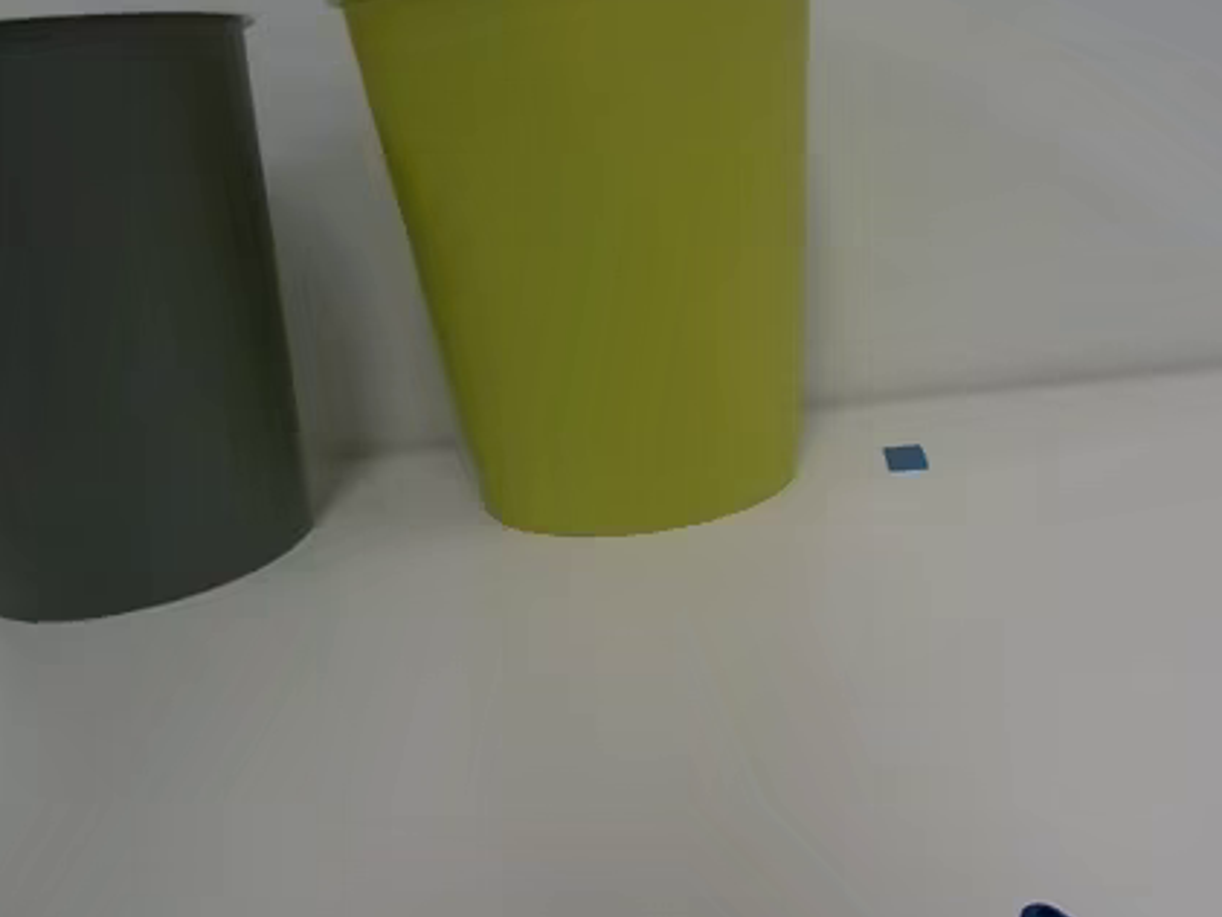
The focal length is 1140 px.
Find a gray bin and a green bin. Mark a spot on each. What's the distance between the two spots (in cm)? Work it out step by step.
Gray bin: pixel (105, 314), depth ≈ 44.4 cm
Green bin: pixel (599, 242), depth ≈ 44.4 cm
Offset across the image ≈ 19.6 cm
Depth offset = 44.4 − 44.4 = 0.0 cm
Straight-line distance = √(offset across the image² + depth offset²) = √(19.6² + 0.0²) = 19.6 cm
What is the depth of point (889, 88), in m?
0.572
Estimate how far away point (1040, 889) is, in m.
0.262
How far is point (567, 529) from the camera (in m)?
0.510
